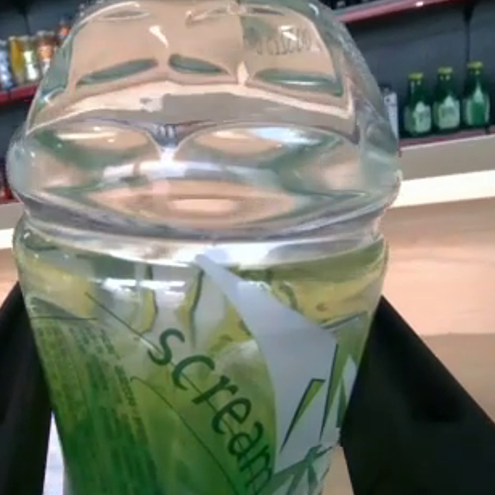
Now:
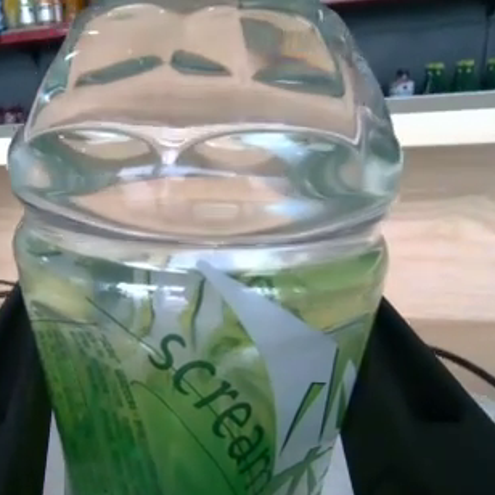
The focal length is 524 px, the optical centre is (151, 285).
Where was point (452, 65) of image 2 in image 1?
[433, 73]
